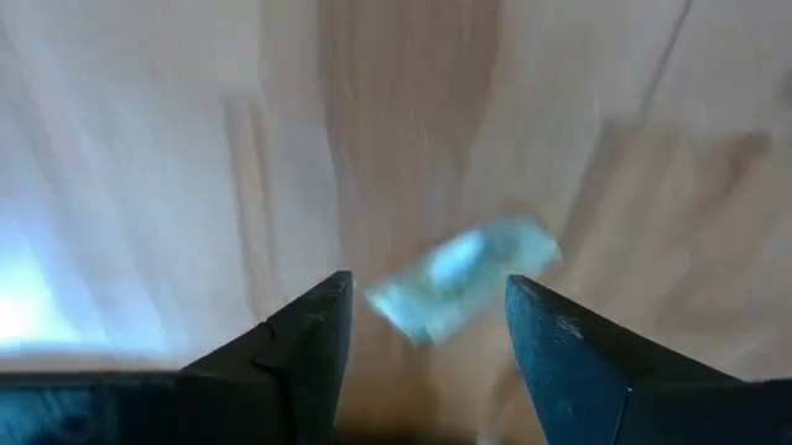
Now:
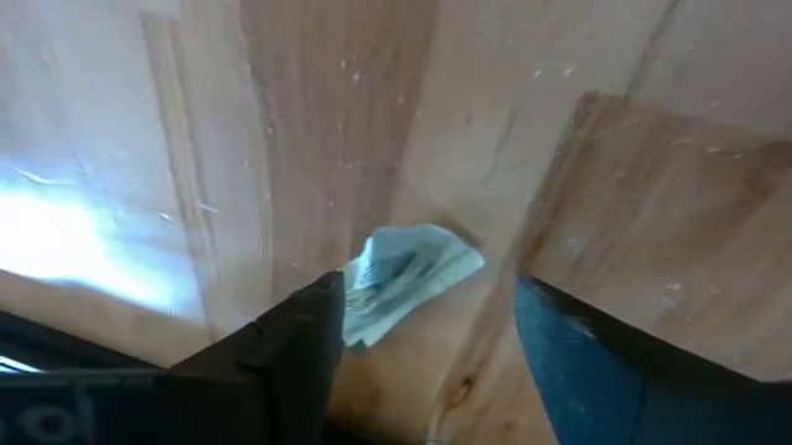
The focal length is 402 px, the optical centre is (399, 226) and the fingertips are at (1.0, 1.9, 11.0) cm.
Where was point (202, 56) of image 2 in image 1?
[280, 125]
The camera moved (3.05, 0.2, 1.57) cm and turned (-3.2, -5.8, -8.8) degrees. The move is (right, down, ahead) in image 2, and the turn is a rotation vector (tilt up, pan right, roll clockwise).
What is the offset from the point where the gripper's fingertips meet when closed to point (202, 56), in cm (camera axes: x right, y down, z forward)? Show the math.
In image 1: (280, 125)
Lens distortion: small
Without the rotation = (280, 125) rotated by (3.2, 5.8, 8.8) degrees = (340, 89)
Parallax in x = 340 - 202 = 138 px
Pixels from centre = 340 - 399 = -59 px
Depth = (focal length * move right - pixels from centre * move ahead) / parallax = (402 * 3.05 - (-59) * 1.57) / 138 = (1226.1 - (-92.63)) / 138 = 1318.73 / 138 = 9.6 cm
Right of the camera = (x - centre x) * depth / focal length = (202 - 399) * 9.6 / 402 = -4.7 cm
Down from the camera = (y - centre y) * depth / focal length = (56 - 226) * 9.6 / 402 = -4.1 cm
From the fingertips = (right, down, depth) - fingertips = (-4.7, -4.1, 9.6) - (1.0, 1.9, 11.0) = (-5.7, -6.0, -1.4) cm
Between the fingers? no
